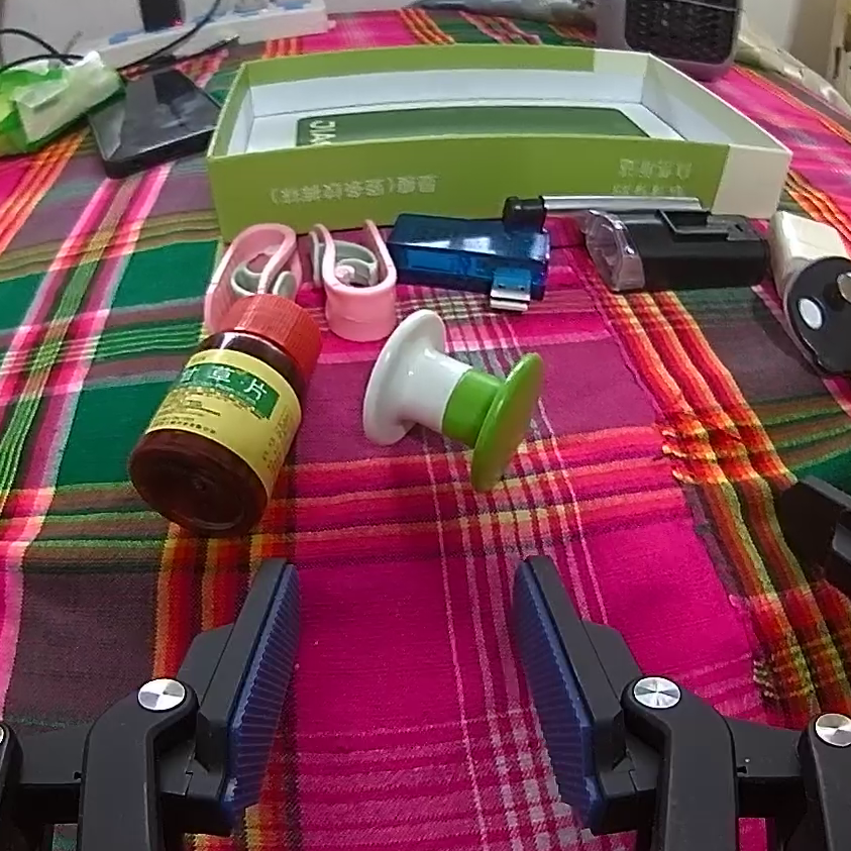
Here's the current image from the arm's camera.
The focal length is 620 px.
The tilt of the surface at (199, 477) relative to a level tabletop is 86 deg.
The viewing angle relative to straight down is 42 deg.
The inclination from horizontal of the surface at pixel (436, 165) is 89 deg.
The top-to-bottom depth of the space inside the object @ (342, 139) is 3 cm.
